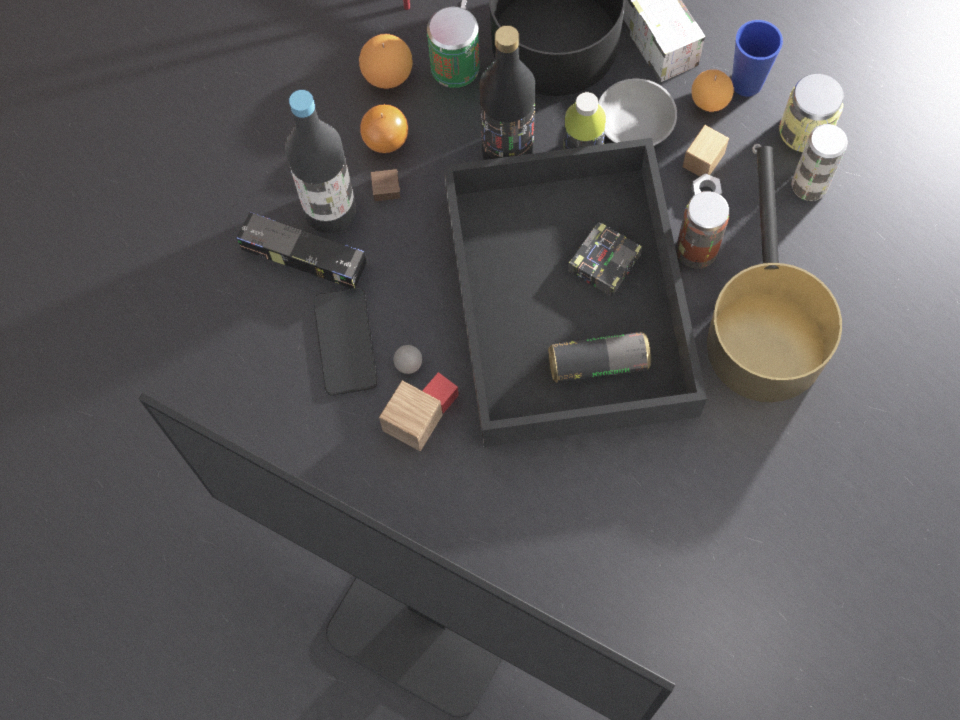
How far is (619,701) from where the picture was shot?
1.511m

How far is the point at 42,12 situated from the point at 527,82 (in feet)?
2.711

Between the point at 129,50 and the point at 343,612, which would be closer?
the point at 343,612

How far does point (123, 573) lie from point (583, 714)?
0.634 m

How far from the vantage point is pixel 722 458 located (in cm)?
188.8

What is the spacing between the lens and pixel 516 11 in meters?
2.150

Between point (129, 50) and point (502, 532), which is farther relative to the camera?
point (129, 50)

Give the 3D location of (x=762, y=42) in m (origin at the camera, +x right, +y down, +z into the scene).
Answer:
(0.415, -0.466, 2.040)

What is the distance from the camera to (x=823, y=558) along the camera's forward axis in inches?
72.25

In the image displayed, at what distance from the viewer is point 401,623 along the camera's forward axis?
1807 mm

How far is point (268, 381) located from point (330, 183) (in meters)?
0.290

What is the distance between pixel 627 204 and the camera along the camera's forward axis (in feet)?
6.650

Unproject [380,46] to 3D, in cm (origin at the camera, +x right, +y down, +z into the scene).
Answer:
(-14.7, -46.3, 205.1)

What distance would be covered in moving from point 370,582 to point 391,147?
2.199 feet

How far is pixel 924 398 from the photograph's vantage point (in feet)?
6.274

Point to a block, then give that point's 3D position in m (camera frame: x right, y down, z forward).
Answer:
(411,415), at (-0.092, 0.074, 1.857)

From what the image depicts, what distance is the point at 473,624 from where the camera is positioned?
157.2 centimetres

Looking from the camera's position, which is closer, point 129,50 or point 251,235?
point 251,235

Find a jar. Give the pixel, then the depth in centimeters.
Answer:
(702, 229), 187.6 centimeters
